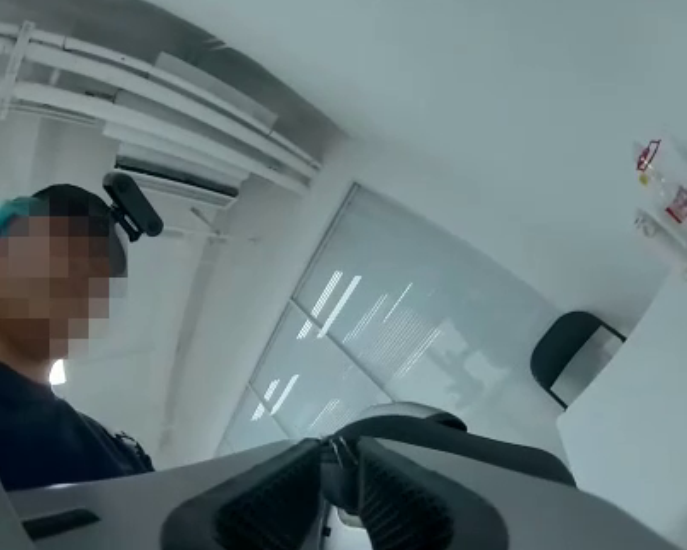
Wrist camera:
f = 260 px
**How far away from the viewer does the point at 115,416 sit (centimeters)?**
Somewhere near 246.9 centimeters.

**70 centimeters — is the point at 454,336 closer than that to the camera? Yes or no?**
no

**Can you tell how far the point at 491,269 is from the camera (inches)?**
Maybe 55.3 inches.

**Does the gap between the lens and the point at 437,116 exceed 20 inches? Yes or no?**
yes

